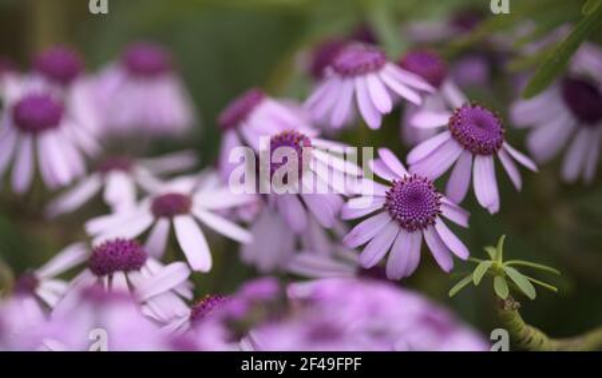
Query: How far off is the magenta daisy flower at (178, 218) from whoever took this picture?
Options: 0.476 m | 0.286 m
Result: 0.286 m
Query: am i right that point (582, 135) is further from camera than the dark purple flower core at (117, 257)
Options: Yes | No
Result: Yes
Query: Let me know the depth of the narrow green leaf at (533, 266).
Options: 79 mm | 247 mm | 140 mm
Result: 247 mm
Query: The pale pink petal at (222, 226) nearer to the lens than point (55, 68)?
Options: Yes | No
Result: Yes
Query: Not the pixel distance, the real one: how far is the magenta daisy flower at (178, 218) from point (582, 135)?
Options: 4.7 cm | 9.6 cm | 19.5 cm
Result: 9.6 cm
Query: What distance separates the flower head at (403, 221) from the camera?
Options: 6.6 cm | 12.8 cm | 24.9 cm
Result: 24.9 cm
